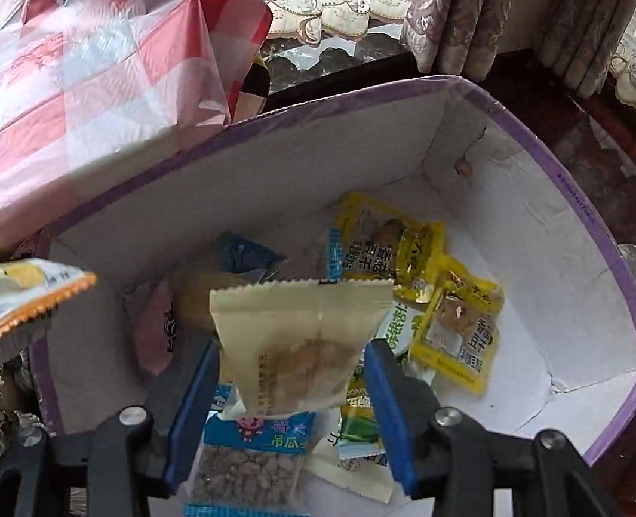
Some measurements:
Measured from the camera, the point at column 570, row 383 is 22 cm away.
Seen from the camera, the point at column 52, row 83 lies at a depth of 18 cm.
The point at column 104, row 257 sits 22 cm from the camera.
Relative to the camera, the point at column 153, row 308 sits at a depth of 24 cm.
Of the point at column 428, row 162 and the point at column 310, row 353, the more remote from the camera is the point at column 428, row 162.
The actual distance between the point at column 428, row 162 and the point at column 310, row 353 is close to 24 cm.
